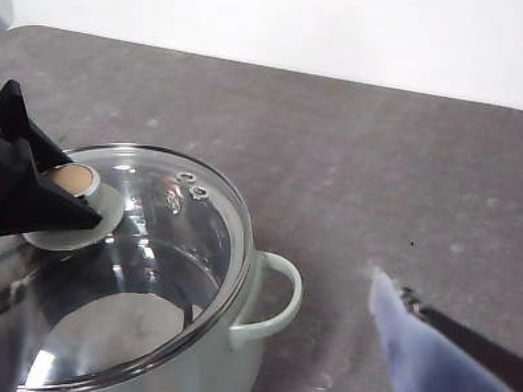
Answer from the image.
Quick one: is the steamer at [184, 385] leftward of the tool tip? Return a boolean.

true

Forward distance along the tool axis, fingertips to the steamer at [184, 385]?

Only counting the approach direction, the steamer at [184, 385] is forward of the fingertip plane by 0.180m.

